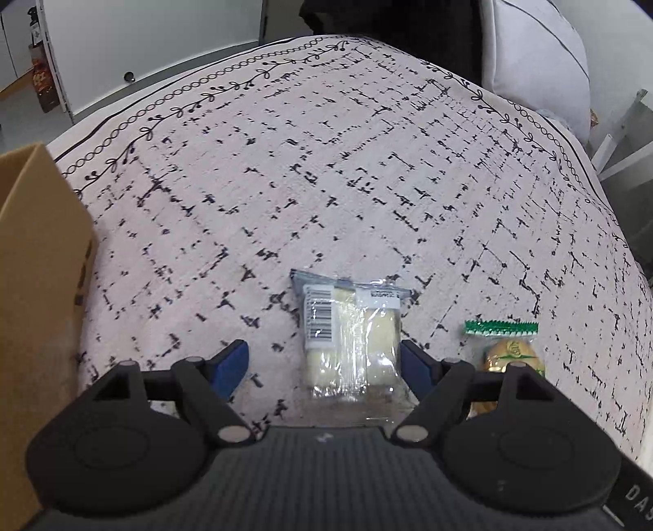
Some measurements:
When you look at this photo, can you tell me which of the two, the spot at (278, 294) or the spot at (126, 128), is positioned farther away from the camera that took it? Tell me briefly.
Probably the spot at (126, 128).

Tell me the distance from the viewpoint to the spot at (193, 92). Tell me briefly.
Looks like 24.3cm.

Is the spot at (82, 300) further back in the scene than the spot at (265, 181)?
No

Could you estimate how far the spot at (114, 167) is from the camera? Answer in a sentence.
The camera is 20.2cm from the spot at (114, 167).

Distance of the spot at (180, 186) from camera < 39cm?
Yes

